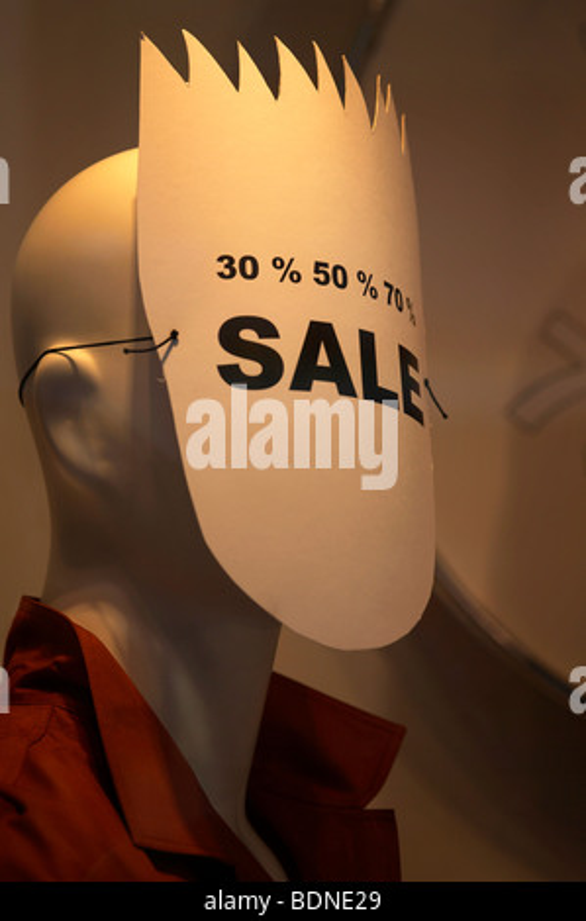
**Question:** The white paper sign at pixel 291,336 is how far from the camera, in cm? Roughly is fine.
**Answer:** 86 cm

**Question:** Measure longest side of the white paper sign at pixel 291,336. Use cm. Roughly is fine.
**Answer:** 31 cm

